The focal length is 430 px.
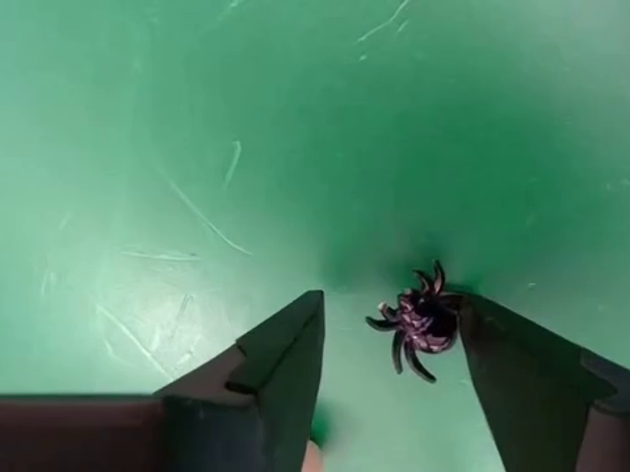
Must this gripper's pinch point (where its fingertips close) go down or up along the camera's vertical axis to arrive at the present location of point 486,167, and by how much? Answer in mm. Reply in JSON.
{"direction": "up", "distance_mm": 34}

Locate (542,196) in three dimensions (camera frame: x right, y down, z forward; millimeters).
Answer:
(51, -9, 91)

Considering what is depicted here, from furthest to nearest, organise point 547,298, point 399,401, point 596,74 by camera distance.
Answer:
point 399,401 → point 547,298 → point 596,74

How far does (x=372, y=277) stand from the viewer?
0.358 feet

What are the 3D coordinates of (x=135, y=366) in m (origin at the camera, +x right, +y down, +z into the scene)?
(-0.057, 0.042, 0.141)

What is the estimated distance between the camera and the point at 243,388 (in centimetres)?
6.1

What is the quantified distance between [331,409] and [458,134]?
0.090 metres

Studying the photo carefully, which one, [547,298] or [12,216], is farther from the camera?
[12,216]

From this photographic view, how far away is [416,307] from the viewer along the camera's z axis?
106mm

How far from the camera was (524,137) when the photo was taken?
87mm

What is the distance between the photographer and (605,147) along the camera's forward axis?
0.084 metres

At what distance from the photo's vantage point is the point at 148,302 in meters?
0.130

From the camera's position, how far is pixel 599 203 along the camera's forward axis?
8.8cm

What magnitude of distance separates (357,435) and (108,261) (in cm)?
9.1

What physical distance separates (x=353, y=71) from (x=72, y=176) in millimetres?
79

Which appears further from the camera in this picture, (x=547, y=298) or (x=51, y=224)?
(x=51, y=224)

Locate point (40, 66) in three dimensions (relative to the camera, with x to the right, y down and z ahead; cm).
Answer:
(-6.5, -4.1, 10.8)

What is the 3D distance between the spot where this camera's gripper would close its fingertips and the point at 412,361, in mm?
18

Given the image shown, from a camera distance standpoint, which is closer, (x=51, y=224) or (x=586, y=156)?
(x=586, y=156)

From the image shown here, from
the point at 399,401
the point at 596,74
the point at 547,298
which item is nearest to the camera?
the point at 596,74

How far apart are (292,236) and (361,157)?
2.7cm

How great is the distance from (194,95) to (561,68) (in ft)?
0.262

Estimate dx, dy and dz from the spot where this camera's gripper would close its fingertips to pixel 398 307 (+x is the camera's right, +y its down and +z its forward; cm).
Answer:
(0.0, 0.0, 0.2)

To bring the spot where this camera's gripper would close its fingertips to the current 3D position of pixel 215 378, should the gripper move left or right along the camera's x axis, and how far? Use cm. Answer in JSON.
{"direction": "left", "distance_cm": 3.6}

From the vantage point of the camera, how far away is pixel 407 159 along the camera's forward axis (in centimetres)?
9.5

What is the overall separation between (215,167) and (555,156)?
7.9cm

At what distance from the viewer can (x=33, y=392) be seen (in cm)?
16.4
